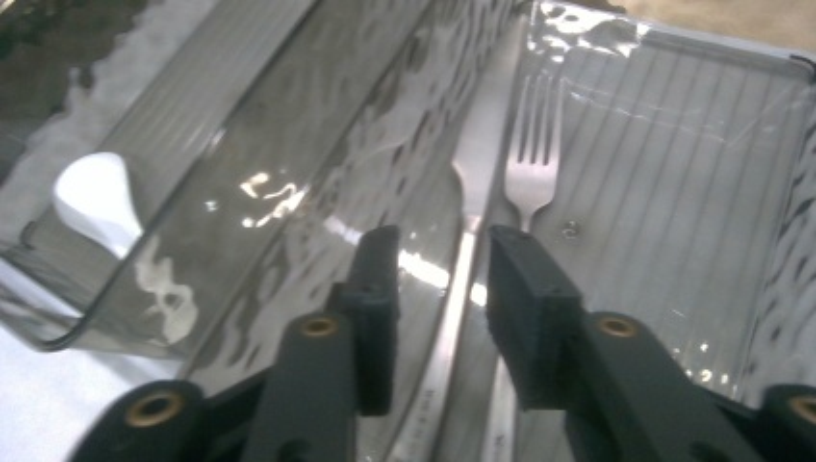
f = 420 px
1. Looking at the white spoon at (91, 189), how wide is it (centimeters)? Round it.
About 4 cm.
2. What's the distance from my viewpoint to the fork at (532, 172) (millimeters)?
That's 197 mm.
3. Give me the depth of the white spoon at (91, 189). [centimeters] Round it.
Estimated at 21 cm.
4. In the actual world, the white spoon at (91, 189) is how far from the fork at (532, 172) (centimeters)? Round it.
Looks like 22 cm.
